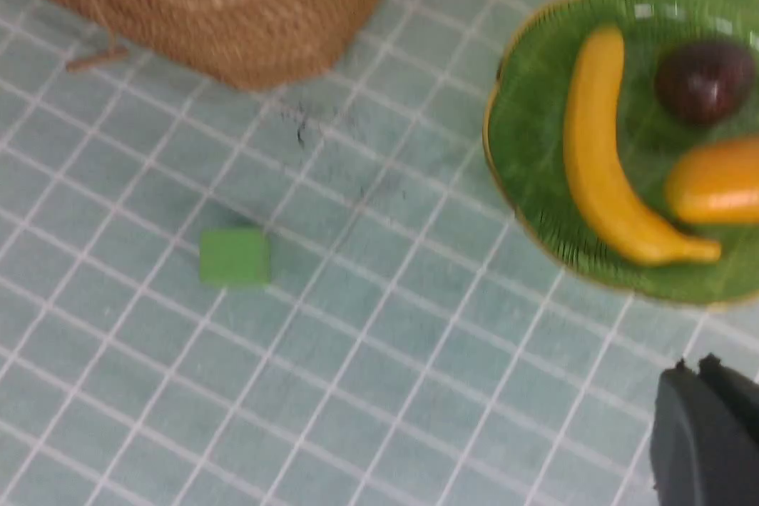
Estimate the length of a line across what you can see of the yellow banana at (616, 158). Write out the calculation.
True size ≈ 14.5 cm
Edge pixels: (575, 68), (665, 263)
Apparent size = √((665 − 575)² + (263 − 68)²) = 215 px
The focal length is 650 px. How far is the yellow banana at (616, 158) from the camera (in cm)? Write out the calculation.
Depth = focal length × true size ÷ apparent size = 650 × 14.5 ÷ 215 = 43.8 cm
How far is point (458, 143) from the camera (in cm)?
46.4
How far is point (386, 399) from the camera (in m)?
0.422
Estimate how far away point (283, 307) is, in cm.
43.6
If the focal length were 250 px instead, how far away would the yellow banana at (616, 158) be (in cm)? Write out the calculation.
Depth = focal length × true size ÷ apparent size = 250 × 14.5 ÷ 215 = 16.9 cm
